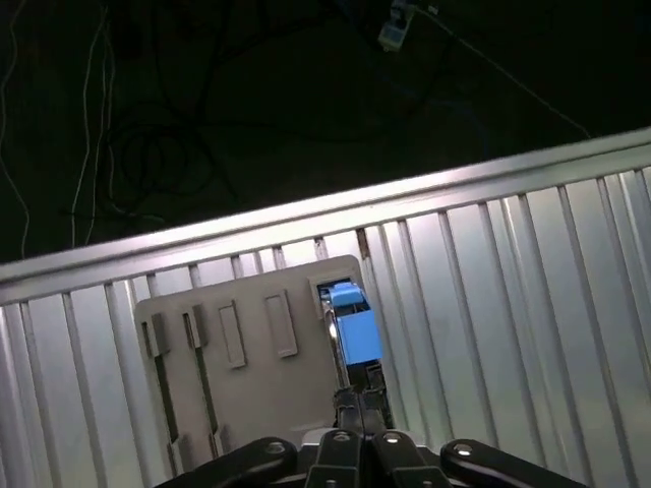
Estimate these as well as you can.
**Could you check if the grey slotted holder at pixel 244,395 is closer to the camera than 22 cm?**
nope

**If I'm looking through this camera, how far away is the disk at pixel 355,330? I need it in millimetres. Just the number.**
215

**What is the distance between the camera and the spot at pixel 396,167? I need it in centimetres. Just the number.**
122.5

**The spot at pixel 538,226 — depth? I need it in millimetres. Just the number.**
382

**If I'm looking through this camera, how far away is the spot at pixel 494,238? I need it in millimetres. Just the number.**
381

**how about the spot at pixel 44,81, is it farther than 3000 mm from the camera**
nope

